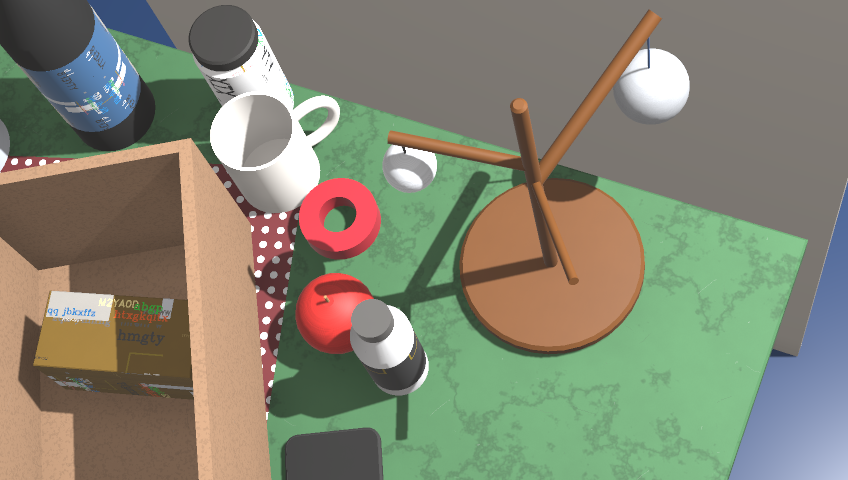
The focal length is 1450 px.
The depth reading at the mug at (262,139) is 1.258 m.
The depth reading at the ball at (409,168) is 1.032 m.
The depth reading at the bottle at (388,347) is 1.074 m.
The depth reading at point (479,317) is 1.166 m.
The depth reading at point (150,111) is 1.287 m.
